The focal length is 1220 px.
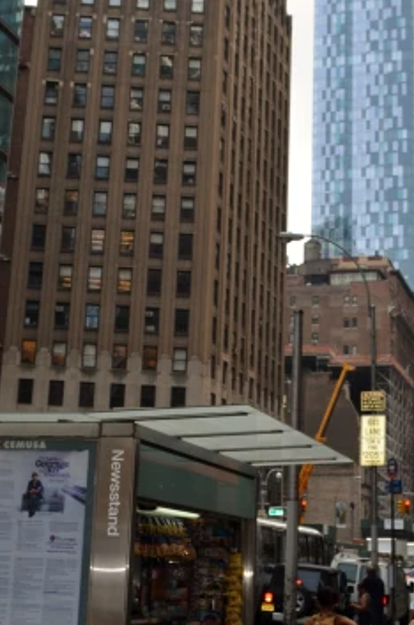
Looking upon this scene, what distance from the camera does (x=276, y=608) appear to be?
32.8 m

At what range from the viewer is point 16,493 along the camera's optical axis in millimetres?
10092

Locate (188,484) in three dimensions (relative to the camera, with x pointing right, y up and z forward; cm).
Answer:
(-17, -152, 1115)

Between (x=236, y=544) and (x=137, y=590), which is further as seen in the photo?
(x=236, y=544)

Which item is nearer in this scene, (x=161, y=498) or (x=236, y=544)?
(x=161, y=498)

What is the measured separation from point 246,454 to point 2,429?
3.92 meters

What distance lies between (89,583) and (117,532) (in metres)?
0.45

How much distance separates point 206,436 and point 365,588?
1568cm

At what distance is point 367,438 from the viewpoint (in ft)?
119

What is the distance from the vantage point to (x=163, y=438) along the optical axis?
34.3ft

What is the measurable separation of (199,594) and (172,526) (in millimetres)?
1288

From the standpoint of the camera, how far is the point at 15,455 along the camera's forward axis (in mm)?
10149

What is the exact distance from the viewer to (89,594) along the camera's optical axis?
9672mm

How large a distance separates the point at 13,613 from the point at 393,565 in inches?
1150

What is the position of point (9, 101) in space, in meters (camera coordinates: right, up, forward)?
(-10.50, 11.18, 64.38)

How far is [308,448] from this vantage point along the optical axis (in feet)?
41.3

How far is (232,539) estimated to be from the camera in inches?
524

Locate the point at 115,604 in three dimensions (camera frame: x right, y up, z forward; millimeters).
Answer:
(-690, -2197, 9551)

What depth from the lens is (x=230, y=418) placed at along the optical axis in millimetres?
11386

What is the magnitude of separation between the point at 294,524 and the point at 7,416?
12.8 meters
